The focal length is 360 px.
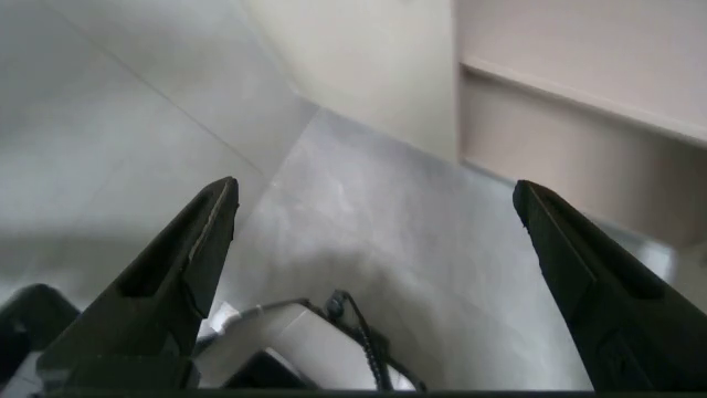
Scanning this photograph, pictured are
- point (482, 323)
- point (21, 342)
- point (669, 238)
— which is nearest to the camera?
point (21, 342)

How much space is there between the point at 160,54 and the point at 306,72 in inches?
10.61

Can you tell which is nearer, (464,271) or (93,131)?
(93,131)

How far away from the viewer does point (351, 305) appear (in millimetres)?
625

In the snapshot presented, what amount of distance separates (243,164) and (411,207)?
1.357ft

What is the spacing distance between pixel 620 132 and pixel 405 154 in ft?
1.410

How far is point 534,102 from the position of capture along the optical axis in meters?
0.712

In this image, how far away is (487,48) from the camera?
45.8 centimetres

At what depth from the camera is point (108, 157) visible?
0.619 metres

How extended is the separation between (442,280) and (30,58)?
78.5 cm

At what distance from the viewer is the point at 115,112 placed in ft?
1.940

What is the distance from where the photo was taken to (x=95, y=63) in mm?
536

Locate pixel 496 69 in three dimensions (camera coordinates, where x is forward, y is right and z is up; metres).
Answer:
(0.449, 0.182, 0.160)

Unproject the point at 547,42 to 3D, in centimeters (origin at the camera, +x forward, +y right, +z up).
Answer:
(44.0, 24.2, 19.0)

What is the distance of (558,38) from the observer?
437 millimetres

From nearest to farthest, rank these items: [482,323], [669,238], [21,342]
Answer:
[21,342] < [669,238] < [482,323]

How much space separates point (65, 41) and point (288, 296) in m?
0.649

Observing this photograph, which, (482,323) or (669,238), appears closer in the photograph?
(669,238)

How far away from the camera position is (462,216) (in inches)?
31.76

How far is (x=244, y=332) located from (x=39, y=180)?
406mm

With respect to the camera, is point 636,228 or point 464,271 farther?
point 464,271

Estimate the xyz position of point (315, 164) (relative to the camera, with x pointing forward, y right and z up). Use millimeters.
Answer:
(949, -94, 85)

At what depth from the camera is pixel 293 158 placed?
974mm
